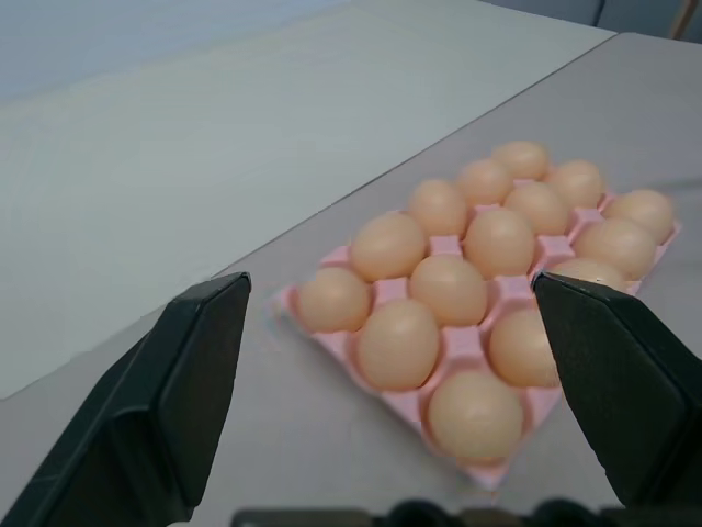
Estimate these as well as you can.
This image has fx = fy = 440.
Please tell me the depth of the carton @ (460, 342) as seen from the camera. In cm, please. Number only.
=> 19.7
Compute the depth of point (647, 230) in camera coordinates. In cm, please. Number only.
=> 25.7
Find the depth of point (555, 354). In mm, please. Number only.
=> 95
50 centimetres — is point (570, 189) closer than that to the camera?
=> yes
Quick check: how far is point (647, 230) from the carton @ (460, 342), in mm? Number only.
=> 153
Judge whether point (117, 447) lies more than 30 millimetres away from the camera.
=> yes
